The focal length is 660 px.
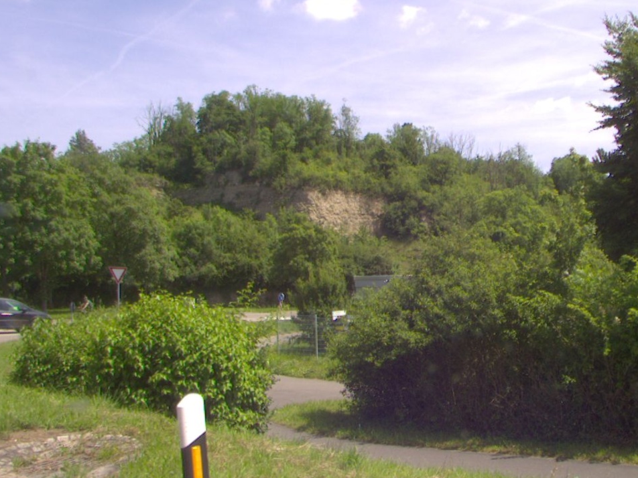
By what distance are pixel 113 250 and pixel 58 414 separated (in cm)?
6446

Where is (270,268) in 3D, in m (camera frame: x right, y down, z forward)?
(-4.77, 2.98, 69.00)

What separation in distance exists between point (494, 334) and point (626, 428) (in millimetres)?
3074

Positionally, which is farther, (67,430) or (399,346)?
(399,346)

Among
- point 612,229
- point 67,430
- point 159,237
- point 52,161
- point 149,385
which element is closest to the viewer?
point 67,430

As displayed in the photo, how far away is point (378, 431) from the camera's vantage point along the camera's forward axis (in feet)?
47.6

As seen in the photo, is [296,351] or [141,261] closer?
[296,351]

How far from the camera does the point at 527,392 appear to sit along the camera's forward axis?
42.1 feet

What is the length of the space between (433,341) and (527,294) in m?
2.24

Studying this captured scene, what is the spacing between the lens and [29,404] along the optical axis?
330 inches

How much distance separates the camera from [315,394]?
23.8 metres

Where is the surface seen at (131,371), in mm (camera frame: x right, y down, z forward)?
(-2506, 1744, 9243)

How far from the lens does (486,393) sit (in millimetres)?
13135

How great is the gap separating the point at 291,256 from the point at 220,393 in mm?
59822

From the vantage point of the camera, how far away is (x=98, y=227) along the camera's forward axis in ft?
191

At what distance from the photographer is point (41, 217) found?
5198cm

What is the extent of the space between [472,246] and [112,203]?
46885mm

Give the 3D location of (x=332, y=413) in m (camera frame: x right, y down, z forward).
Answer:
(0.38, 4.57, 17.72)

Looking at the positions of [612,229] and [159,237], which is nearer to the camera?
[612,229]

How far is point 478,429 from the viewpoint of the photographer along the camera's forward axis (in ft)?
43.2

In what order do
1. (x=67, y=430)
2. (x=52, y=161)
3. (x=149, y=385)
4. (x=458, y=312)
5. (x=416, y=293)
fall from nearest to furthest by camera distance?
(x=67, y=430)
(x=149, y=385)
(x=458, y=312)
(x=416, y=293)
(x=52, y=161)

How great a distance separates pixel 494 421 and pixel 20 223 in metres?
53.5

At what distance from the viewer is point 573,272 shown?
12.6m
